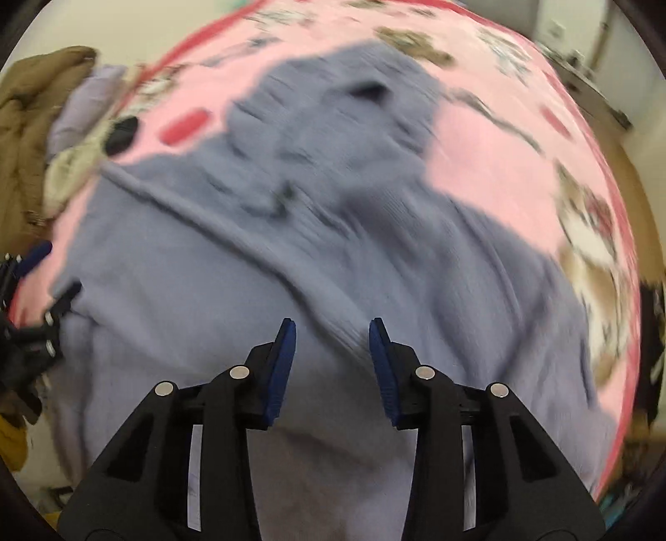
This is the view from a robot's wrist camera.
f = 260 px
Question: depth from camera for pixel 347,248
Use inches.
Answer: 7.4 in

Question: depth from camera for the cardigan at pixel 333,187
Use inches.
Answer: 7.8 in

Question: depth from camera for pixel 282,316
Use inches.
Answer: 6.5 in

Question: depth from camera for pixel 430,394
Use inches.
Answer: 2.6 in

Question: depth from camera for pixel 395,96
Use inches.
Answer: 9.0 in

Question: depth from camera for pixel 176,246
Use inches.
Answer: 7.5 in

